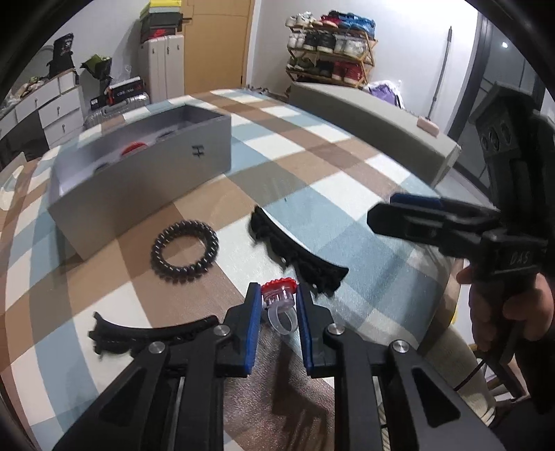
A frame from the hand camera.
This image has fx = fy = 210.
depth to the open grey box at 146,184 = 0.148 meters
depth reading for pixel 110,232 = 0.139 meters
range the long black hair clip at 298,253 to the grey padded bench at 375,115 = 0.377 meters
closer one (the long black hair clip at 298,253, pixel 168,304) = pixel 168,304
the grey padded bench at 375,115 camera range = 0.353 meters
